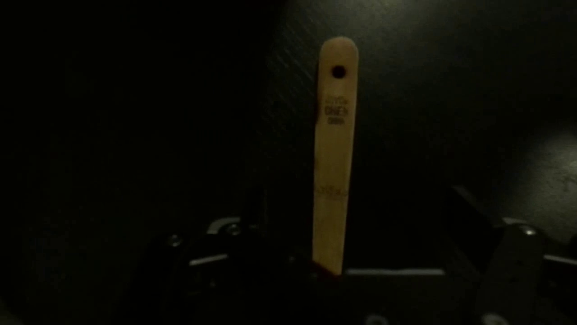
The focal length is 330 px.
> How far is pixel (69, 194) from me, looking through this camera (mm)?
approx. 233 mm
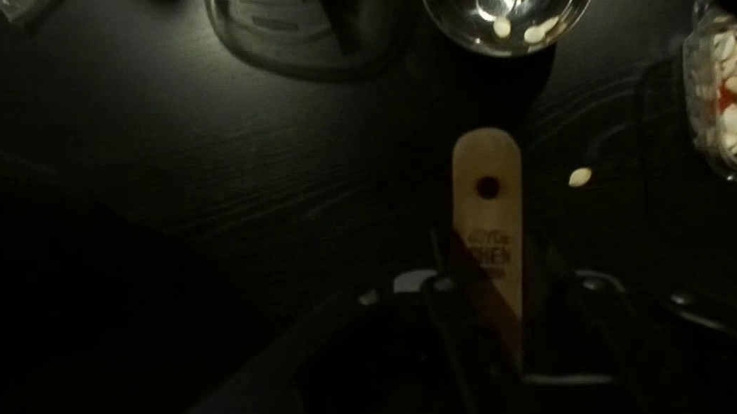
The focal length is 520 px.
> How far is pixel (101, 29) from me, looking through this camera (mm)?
approx. 449 mm
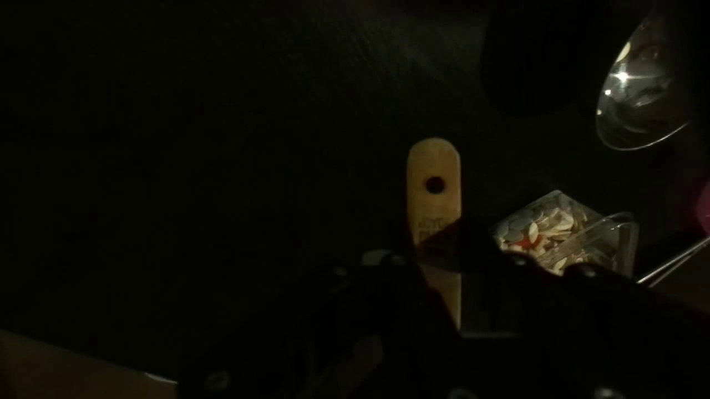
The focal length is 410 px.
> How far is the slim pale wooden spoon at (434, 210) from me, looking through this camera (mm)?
approx. 152 mm
